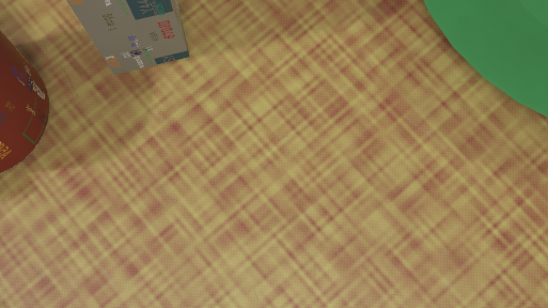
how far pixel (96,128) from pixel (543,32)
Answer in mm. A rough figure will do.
258 mm
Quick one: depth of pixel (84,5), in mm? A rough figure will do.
403 mm
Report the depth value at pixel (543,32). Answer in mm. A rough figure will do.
485 mm
